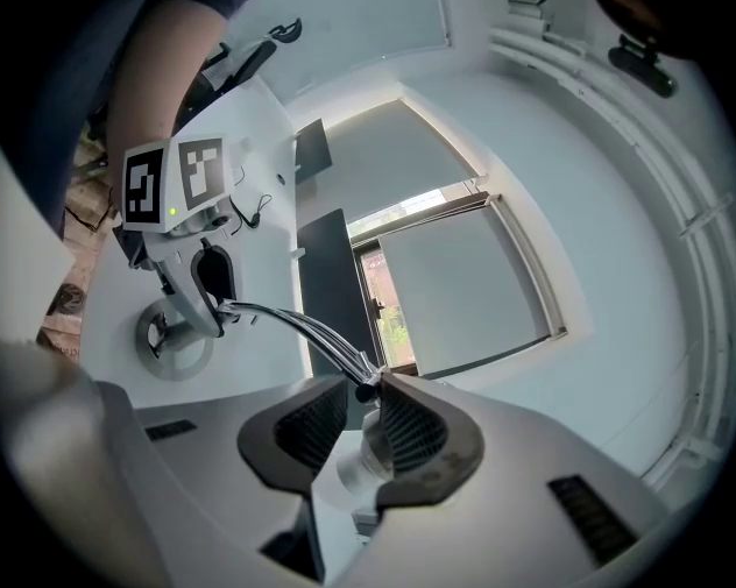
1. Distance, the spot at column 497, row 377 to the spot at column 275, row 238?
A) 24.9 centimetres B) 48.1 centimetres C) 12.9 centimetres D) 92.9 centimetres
D) 92.9 centimetres
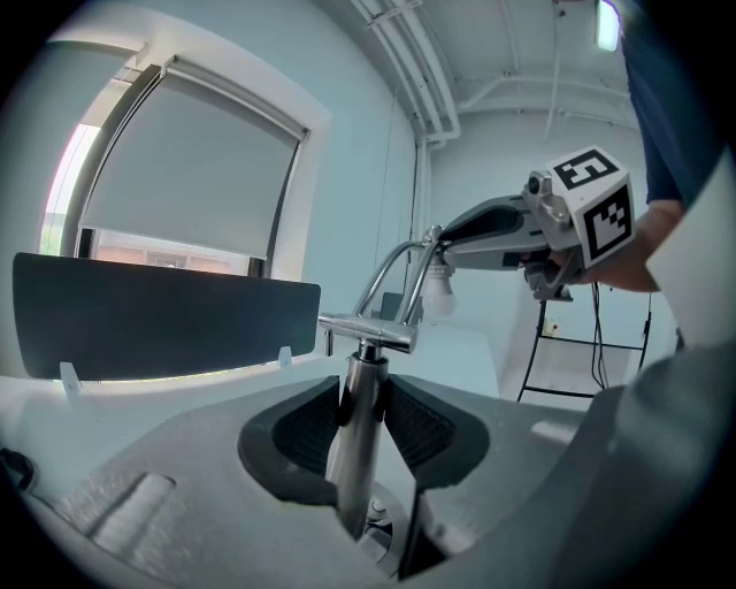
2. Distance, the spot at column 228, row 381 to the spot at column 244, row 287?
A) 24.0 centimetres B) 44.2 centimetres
A) 24.0 centimetres
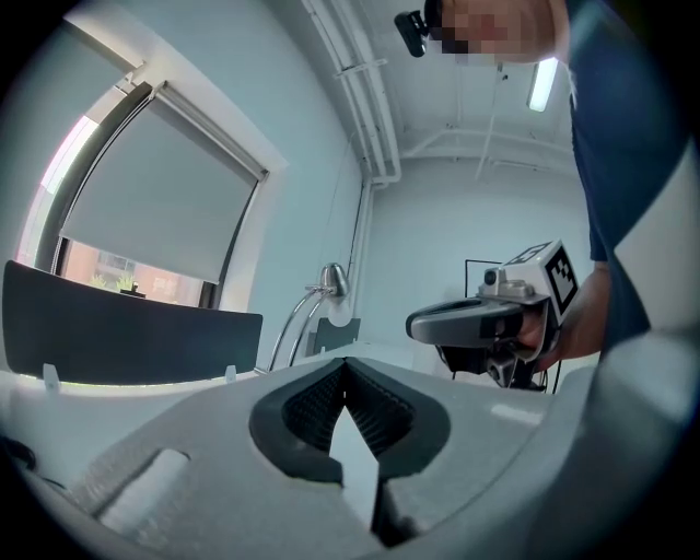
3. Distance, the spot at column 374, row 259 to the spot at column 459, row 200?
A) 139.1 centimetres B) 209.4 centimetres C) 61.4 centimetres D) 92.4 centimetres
A) 139.1 centimetres
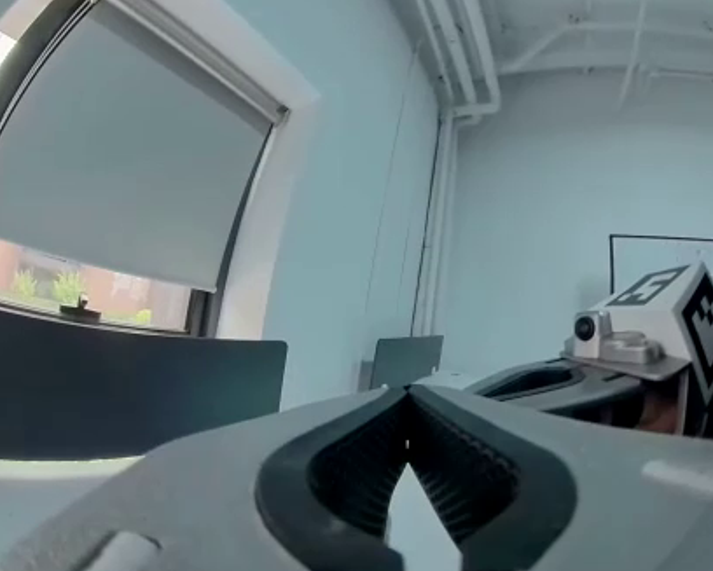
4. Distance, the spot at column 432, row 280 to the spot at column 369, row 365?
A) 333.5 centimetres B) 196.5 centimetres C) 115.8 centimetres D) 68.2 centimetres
D) 68.2 centimetres
